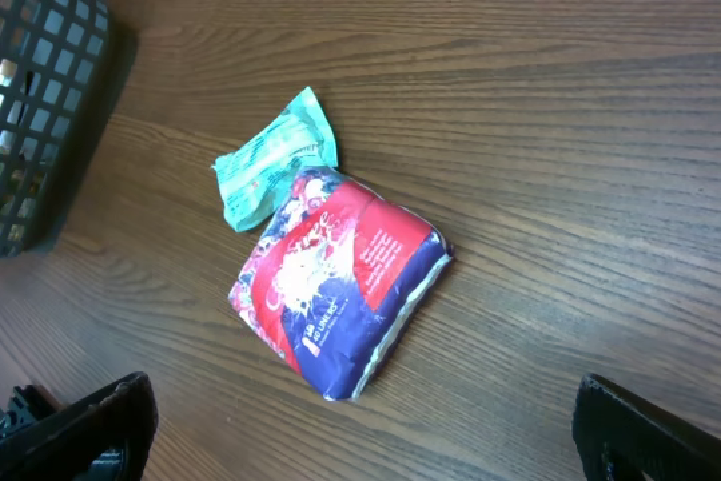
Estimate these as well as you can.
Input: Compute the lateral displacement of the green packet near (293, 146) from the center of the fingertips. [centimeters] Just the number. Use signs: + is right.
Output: -5.9
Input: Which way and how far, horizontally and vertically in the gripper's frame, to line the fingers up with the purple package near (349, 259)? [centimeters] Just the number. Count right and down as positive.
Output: [-1.0, 5.9]
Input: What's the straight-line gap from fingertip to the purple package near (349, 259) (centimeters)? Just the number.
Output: 19.1
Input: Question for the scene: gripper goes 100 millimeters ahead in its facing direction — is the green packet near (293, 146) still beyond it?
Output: Yes
